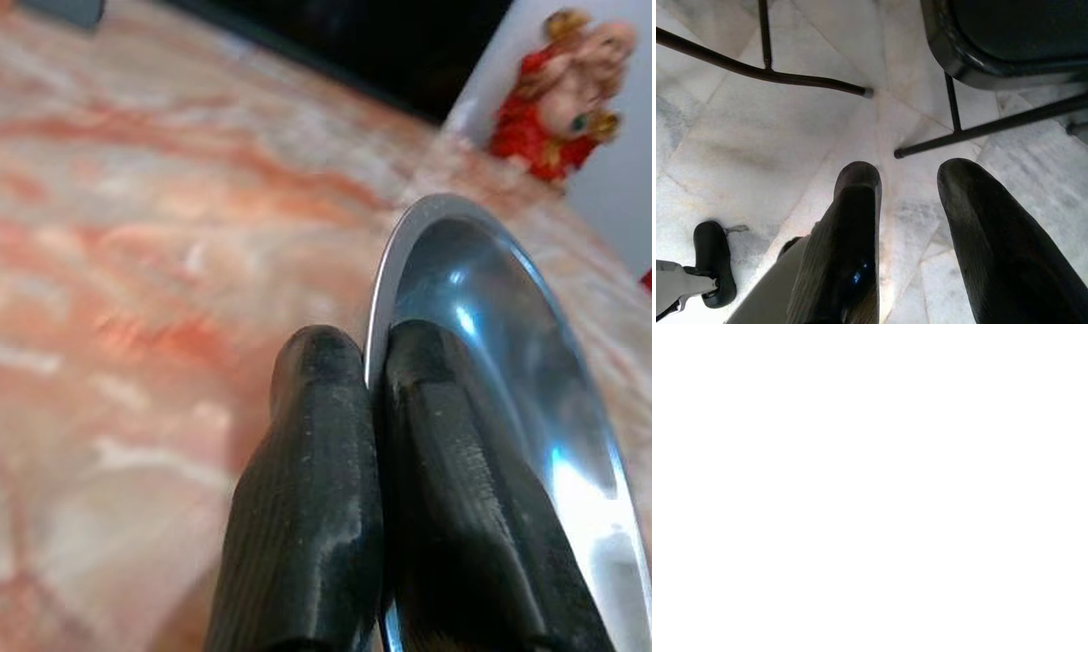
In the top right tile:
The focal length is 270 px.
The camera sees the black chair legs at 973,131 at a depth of 450 mm.
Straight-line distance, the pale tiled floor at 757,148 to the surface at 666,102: 245 mm.
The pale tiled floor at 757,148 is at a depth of 635 mm.
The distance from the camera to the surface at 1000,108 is 669 mm.
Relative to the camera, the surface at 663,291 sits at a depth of 428 mm.
